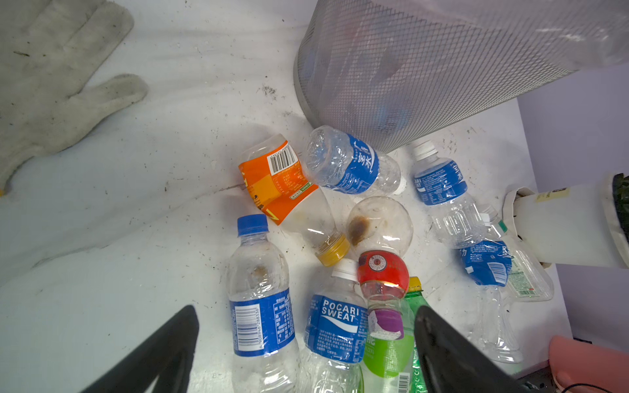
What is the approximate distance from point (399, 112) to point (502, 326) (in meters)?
0.324

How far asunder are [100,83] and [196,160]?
114 millimetres

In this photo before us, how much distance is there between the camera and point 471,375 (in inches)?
2.50

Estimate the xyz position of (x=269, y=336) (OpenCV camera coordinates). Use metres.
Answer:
(-0.033, 0.113, 0.186)

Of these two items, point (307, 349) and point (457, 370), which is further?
point (307, 349)

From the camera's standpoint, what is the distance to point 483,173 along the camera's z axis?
0.473 m

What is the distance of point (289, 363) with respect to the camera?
19.0 cm

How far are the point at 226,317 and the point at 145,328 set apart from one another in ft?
0.228

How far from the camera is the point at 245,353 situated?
0.604 ft

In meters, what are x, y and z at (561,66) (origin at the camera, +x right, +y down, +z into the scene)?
(0.169, -0.078, 0.147)

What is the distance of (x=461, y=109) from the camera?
0.209m

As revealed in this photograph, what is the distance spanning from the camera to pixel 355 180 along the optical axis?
25.3 cm

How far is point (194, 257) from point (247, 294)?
0.077m

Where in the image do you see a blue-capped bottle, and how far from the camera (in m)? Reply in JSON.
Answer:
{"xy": [259, 306], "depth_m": 0.189}

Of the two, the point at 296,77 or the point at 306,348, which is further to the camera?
the point at 296,77

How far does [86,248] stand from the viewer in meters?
0.195

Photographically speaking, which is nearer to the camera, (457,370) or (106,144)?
(457,370)

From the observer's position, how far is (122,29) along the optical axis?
238 mm
